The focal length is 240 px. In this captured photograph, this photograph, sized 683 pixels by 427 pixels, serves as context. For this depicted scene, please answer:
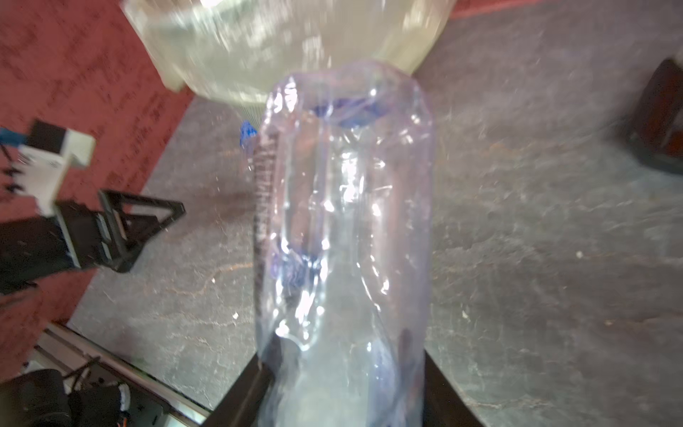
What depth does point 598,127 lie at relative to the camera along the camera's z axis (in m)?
0.312

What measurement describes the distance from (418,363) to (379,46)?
18.2 centimetres

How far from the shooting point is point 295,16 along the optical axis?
148 mm

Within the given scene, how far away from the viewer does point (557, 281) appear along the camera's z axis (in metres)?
0.263

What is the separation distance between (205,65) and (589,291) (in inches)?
16.11

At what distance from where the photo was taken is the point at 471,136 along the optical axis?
1.199 feet

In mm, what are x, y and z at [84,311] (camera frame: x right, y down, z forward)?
(-518, 195, 490)

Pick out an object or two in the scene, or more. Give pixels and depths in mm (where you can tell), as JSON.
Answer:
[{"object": "clear bottle", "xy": [343, 222]}, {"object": "bin", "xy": [281, 48], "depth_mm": 158}]

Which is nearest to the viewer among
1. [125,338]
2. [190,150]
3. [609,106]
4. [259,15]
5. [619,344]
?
[259,15]

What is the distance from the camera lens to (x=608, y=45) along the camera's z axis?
351mm

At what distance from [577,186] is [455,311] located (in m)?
0.207

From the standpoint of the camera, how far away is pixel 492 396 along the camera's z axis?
244 millimetres

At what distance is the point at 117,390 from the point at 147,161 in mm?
524

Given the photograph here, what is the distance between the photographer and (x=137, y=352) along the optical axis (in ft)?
1.339

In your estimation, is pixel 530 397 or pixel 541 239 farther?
pixel 541 239

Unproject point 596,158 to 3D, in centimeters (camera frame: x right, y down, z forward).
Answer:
(32.4, -6.0, 29.9)

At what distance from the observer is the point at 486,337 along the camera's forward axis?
264mm

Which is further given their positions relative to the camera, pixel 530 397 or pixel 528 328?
pixel 528 328
